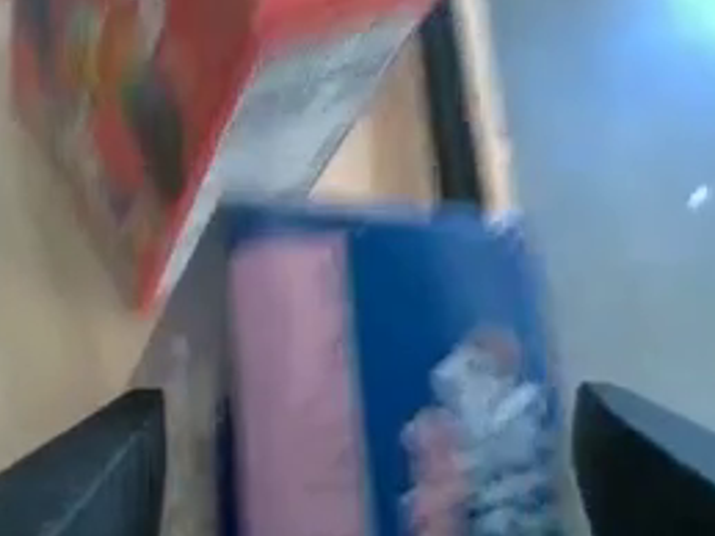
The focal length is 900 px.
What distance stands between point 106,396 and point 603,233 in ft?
5.286

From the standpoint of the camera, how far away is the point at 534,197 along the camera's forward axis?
1712 mm

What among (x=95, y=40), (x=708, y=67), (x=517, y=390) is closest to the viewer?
(x=517, y=390)

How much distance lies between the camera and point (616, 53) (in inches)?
77.33

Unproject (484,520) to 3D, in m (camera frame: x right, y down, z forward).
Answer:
(0.014, 0.028, 0.099)

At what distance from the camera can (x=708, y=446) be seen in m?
0.087

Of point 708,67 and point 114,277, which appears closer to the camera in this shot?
point 114,277

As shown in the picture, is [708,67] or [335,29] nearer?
[335,29]

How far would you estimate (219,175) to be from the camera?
0.164 m

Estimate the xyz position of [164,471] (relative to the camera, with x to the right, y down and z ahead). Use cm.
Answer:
(-2.2, 2.3, 10.0)

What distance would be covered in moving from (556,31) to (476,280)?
1931mm

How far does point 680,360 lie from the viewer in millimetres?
1673

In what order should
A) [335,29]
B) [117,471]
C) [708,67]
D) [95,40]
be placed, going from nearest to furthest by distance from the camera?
[117,471] < [335,29] < [95,40] < [708,67]

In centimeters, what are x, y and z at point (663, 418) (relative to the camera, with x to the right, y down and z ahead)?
(3.1, 1.5, 9.5)

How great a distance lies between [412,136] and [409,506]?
38.7cm

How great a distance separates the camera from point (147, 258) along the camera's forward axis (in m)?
0.198

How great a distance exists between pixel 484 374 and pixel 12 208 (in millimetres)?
160

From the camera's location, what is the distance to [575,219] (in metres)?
1.724

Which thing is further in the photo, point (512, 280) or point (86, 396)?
point (86, 396)

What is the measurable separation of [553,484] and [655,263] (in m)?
1.733

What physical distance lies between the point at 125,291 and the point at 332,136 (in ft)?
0.248

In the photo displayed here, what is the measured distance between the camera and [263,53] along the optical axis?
132 mm

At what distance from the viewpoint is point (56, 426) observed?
0.679 feet
